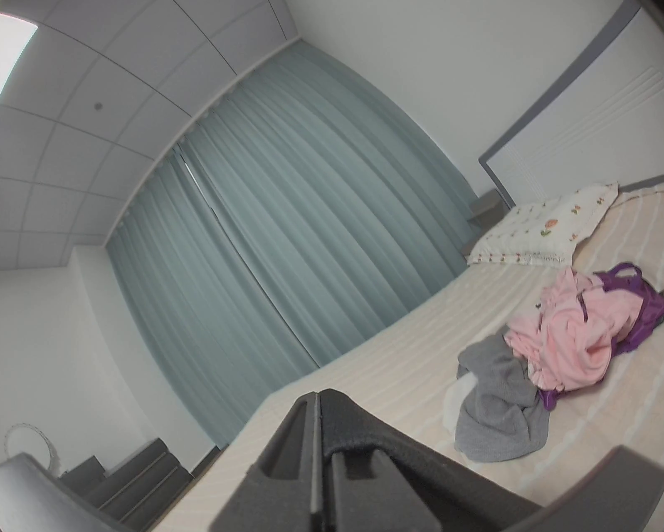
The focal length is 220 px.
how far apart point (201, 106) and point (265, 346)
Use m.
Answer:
2.35
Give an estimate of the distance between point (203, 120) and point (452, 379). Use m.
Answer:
2.65
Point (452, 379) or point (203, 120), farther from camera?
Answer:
point (203, 120)
